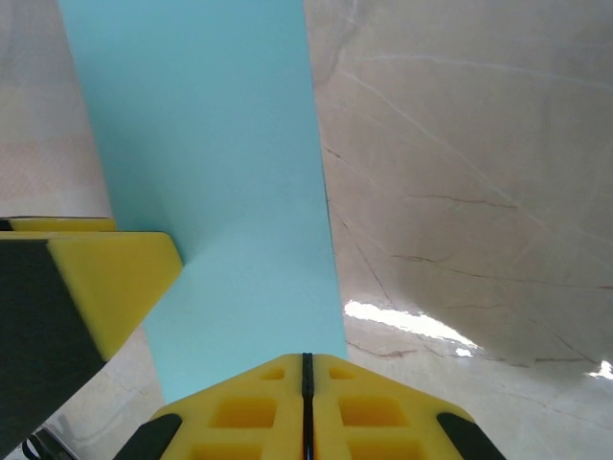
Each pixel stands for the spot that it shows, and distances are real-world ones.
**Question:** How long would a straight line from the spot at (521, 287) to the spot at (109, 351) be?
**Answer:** Around 4.2 in.

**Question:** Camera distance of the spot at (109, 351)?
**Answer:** Around 4.0 in.

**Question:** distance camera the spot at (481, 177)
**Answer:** Around 3.3 in.

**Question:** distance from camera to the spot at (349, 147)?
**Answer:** Around 4.0 in.

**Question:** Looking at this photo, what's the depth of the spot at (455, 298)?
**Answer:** Around 3.7 in.

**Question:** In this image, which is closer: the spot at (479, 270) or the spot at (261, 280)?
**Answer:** The spot at (479, 270).

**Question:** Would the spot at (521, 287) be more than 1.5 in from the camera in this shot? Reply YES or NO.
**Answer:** YES.

